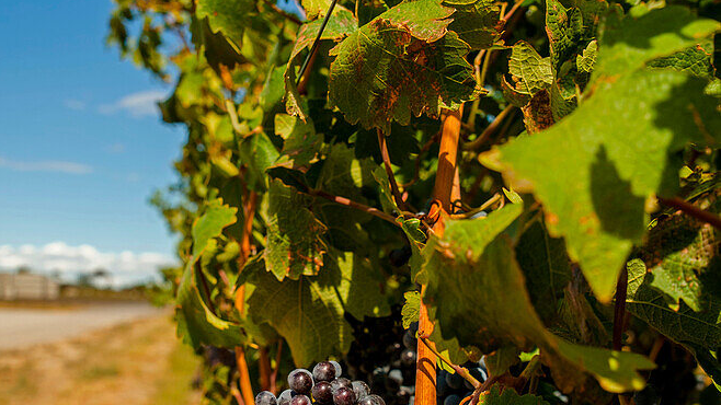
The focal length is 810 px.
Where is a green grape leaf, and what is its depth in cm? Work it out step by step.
Position in the image: (615, 142)
Edges: (569, 253), (685, 10)
Size in the image = √((685 - 569)² + (253 - 10)²) = 269 px
True size ≈ 9.6 cm
Distance = focal length · true size / size in the image = 810 · 9.6 / 269 = 28.9 cm
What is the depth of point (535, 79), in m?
0.418
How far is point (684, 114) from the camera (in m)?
0.286
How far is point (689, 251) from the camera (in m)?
0.414
